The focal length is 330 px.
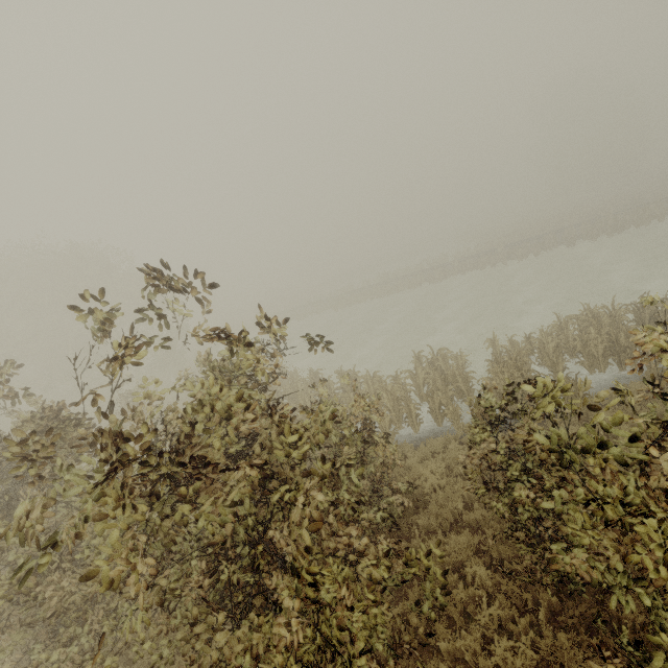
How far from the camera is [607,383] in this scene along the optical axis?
36.4 ft

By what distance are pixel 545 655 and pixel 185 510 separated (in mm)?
6008

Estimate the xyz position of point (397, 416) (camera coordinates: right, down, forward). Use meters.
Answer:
(2.39, 3.14, 12.65)

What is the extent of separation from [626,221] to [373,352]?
25605mm

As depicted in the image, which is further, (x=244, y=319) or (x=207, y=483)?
(x=244, y=319)

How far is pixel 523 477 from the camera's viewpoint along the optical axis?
4.31m

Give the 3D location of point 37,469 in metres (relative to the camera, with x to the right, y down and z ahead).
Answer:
(-3.39, 1.55, 3.82)

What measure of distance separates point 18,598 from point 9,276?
90.7ft

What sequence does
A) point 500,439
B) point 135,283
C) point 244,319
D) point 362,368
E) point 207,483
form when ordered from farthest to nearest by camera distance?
1. point 244,319
2. point 135,283
3. point 362,368
4. point 500,439
5. point 207,483

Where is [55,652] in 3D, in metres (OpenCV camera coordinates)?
(-5.02, 5.75, 6.02)

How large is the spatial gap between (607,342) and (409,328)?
15.1 meters

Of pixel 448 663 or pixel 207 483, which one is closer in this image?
pixel 207 483

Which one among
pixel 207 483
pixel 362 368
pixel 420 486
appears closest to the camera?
pixel 207 483

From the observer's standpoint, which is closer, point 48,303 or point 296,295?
point 48,303

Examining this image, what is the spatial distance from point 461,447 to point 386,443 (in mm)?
3529

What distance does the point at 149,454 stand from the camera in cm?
340

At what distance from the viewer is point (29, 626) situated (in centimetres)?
618

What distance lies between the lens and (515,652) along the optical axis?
5492 millimetres
